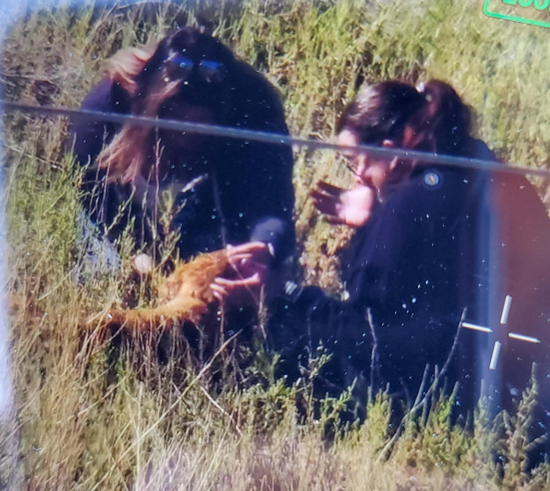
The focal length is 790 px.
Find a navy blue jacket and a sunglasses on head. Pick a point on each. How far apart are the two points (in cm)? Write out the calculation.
Navy blue jacket: at (224, 159), depth ≈ 181.2 cm
Sunglasses on head: at (202, 69), depth ≈ 181.7 cm
Gap across the image ≈ 21.5 cm
Depth gap = 181.7 − 181.2 = 0.5 cm
Total distance = √(gap across the image² + depth gap²) = √(21.5² + 0.5²) = 21.5 cm
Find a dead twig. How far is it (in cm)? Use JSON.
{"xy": [426, 395], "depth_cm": 179.9}
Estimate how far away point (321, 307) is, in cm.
181.1
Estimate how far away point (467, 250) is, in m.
1.789
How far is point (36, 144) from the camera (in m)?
1.859
